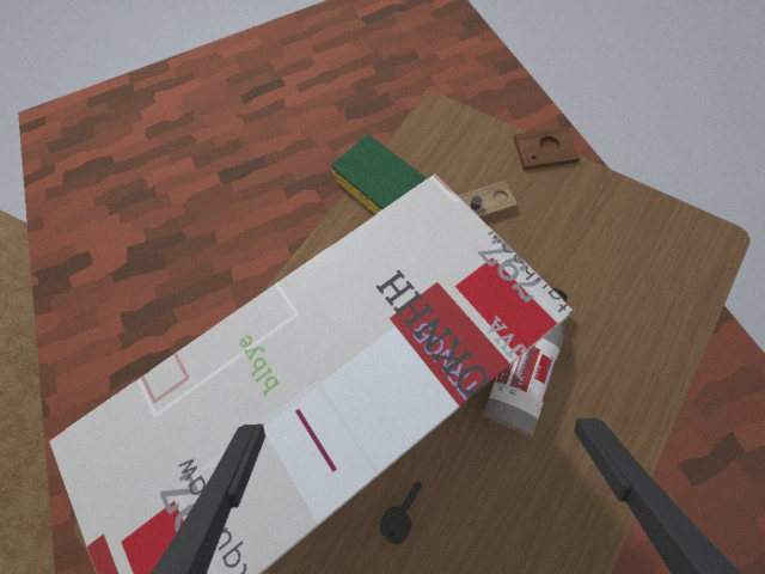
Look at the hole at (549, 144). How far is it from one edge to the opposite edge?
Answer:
2.5 cm.
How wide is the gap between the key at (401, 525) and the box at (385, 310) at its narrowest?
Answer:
3.7 cm.
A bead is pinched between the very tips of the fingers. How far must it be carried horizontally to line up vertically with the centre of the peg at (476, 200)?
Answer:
24.8 cm.
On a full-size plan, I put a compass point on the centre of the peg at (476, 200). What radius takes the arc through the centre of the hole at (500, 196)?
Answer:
3.2 cm.
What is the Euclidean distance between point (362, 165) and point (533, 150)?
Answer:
21.3 cm.
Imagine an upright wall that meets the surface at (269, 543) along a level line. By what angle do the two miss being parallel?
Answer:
90°.
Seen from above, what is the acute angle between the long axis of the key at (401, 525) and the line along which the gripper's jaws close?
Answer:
55°.
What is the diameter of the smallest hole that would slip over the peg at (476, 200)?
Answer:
1.2 cm.
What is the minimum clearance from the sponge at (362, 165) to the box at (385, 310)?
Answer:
8.5 cm.
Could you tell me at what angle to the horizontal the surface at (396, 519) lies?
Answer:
0°.
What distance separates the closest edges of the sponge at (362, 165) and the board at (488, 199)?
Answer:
3.6 cm.
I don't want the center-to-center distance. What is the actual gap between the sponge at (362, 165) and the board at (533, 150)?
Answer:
12.6 cm.
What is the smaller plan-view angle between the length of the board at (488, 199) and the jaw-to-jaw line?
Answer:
16°.
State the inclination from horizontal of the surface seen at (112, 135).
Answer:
0°.
